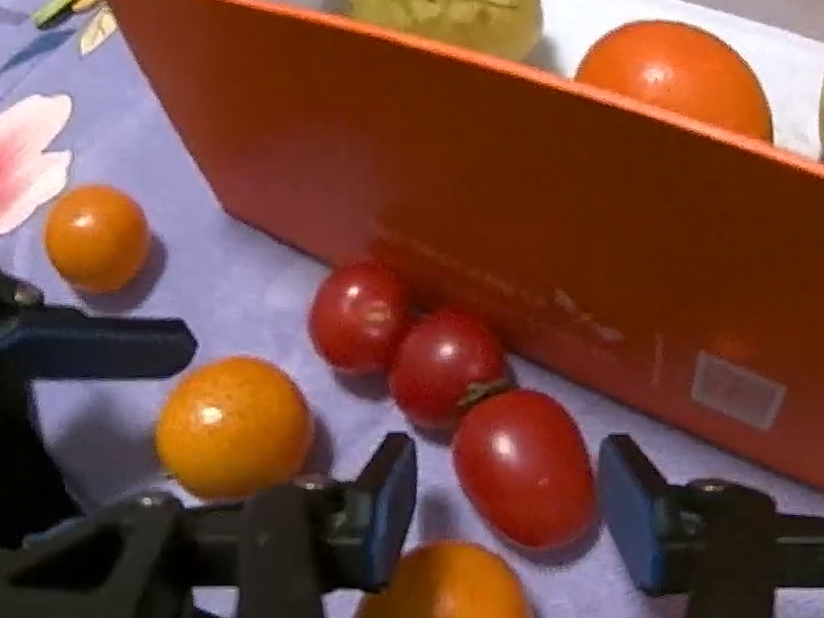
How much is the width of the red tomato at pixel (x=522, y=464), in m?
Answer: About 0.026m.
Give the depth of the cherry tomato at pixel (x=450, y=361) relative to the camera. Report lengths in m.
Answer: About 0.181m.
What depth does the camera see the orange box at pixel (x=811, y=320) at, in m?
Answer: About 0.119m.
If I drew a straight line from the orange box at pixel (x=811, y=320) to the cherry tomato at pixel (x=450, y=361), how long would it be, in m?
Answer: About 0.091m.
